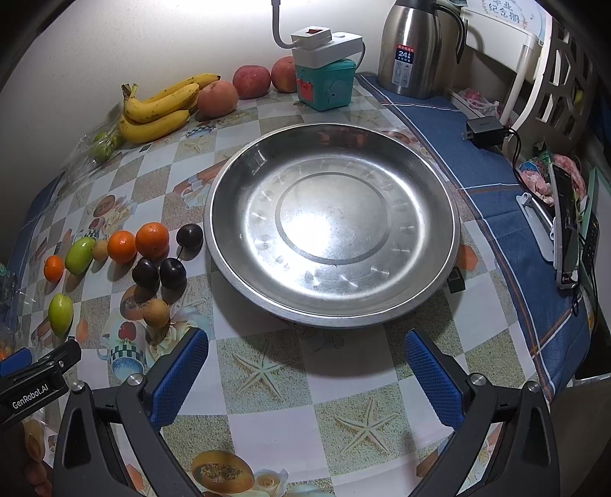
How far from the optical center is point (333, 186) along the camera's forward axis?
238 mm

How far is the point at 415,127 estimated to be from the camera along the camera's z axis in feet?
0.976

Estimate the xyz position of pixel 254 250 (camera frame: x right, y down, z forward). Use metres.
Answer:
(-0.045, -0.011, 0.205)

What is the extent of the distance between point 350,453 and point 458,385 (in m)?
0.119

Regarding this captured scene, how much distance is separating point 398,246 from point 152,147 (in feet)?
1.330

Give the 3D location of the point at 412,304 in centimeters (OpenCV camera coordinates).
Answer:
(7.4, 2.8, 14.6)

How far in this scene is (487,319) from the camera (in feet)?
0.541

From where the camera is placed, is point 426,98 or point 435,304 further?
point 426,98

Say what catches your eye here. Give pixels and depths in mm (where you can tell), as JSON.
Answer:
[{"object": "steel flask", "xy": [414, 50]}, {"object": "empty steel plate", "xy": [332, 226], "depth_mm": 216}, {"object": "power strip", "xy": [331, 52]}]

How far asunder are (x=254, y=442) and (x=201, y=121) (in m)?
0.455

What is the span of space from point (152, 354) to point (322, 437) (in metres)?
0.159

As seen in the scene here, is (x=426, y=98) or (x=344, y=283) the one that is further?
(x=426, y=98)

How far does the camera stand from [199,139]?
11.68 inches

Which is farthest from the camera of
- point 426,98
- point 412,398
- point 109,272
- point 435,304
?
point 426,98

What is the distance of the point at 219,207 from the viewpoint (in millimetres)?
200

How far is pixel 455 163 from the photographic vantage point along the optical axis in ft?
0.847

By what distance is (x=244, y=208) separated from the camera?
22.4 centimetres

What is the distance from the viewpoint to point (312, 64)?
9.09 inches
